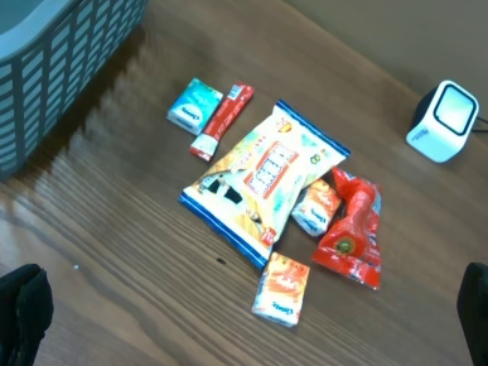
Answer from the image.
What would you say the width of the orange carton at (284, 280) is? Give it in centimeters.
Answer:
5.6
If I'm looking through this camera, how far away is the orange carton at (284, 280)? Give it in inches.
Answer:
19.7
